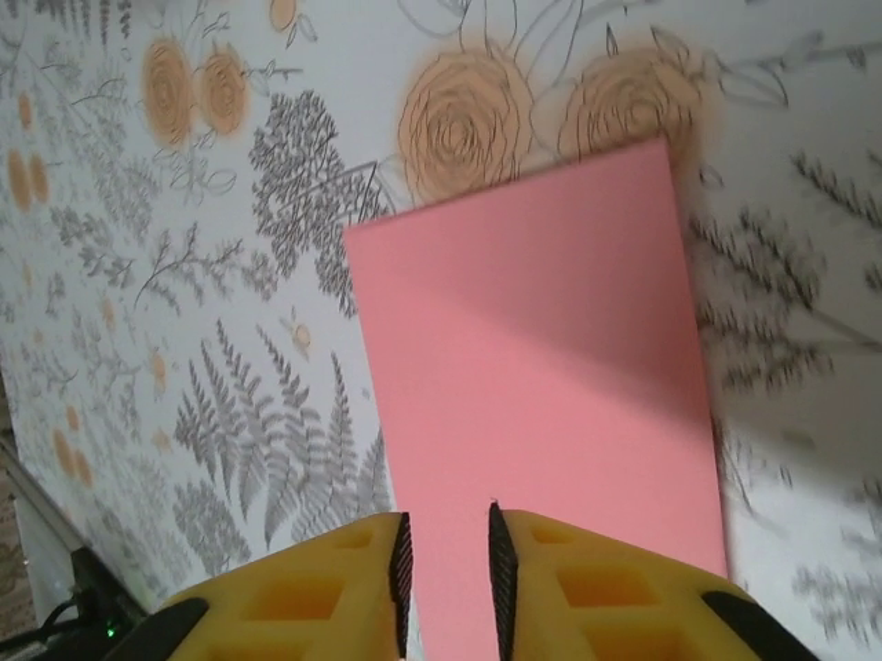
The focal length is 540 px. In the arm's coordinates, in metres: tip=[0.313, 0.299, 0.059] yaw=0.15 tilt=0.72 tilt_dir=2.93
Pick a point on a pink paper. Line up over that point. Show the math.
Pink paper: pixel (531, 336)
Where the gripper would land: (571, 448)
Offset right in the picture ~ -0.011 m
Offset up in the picture ~ 0.026 m
Picture right, in the arm's axes = (cos(yaw), sin(yaw)) = (cos(0.15), sin(0.15)) = (0.989, 0.149)
Picture up, in the arm's axes = (-sin(yaw), cos(yaw)) = (-0.149, 0.989)
Move = offset right * picture right + offset up * picture up = -0.011 * (0.989, 0.149) + 0.026 * (-0.149, 0.989) = (-0.015, 0.024) m
Target = tip + move = (0.313, 0.299) + (-0.015, 0.024) = (0.298, 0.323) m
Length of the move = sqrt((-0.015)**2 + 0.024**2) = 0.028 m
Lined up already (within 0.02 m)? 0.028 >= 0.02, so no
